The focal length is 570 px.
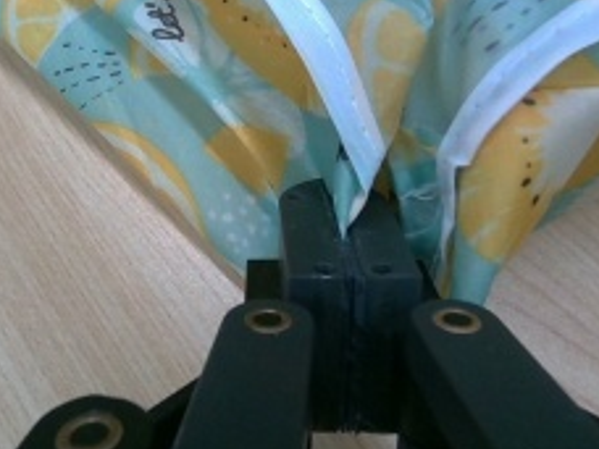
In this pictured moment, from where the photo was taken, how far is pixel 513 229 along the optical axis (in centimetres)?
8.6

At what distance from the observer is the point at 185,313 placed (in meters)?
0.120

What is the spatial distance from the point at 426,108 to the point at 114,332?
77 mm

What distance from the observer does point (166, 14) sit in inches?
3.84

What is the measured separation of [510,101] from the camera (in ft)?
0.263

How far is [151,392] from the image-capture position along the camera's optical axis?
11.5cm

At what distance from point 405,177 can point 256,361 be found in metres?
0.042

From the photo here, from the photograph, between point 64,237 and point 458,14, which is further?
point 64,237

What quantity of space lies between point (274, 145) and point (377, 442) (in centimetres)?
5.8

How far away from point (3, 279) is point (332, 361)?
0.081 metres

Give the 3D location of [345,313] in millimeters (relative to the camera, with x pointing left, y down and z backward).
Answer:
(-6, 12, -80)

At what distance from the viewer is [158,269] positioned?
0.123 meters

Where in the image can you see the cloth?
[313, 6]

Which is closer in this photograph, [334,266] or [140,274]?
[334,266]

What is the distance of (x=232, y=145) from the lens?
0.100 meters

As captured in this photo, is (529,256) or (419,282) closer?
(419,282)

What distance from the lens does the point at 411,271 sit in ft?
0.258

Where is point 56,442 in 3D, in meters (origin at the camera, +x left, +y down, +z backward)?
(0.023, 0.021, -0.055)
